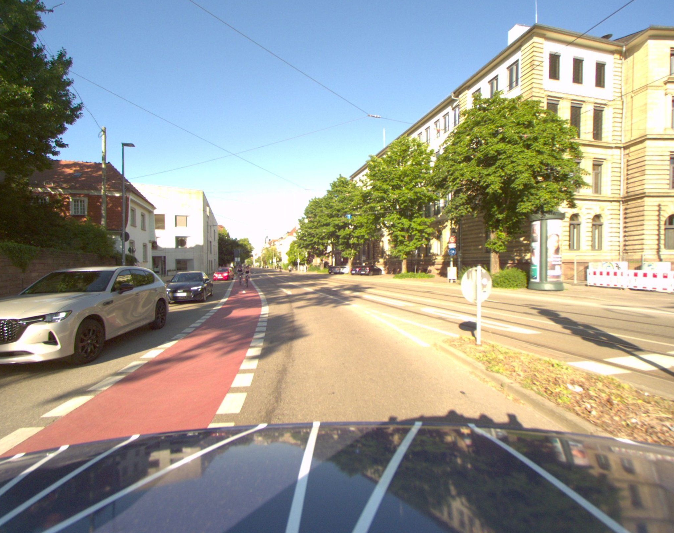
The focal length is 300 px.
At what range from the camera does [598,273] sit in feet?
63.4

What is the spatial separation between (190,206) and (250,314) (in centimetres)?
4237

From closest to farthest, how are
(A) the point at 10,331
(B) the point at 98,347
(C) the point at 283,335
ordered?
1. (A) the point at 10,331
2. (B) the point at 98,347
3. (C) the point at 283,335

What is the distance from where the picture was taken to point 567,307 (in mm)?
12173

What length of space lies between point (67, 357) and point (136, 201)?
89.2ft

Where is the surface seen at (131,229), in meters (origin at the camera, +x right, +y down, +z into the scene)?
(-18.75, -3.37, 26.29)

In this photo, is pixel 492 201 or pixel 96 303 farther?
pixel 492 201

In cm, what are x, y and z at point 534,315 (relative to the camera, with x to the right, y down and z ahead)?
(612, 155, 984)

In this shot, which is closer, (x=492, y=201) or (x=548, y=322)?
(x=548, y=322)

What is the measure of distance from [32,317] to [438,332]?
7.79 meters

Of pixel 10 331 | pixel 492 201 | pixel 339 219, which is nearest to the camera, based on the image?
pixel 10 331

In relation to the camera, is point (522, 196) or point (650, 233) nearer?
point (522, 196)

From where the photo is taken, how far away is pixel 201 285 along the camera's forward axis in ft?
44.5

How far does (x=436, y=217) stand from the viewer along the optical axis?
36210mm

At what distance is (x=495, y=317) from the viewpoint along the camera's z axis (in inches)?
374

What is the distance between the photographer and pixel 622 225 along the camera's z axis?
89.2 ft

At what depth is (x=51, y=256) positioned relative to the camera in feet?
43.8

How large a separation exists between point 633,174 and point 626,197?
1.82 meters

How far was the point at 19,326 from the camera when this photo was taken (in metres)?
3.99

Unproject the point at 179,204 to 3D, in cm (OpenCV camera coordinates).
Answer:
(-2482, -978, 4591)

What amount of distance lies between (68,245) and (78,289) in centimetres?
1559

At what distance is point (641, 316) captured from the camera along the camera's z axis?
33.2ft

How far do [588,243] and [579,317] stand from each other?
2153cm
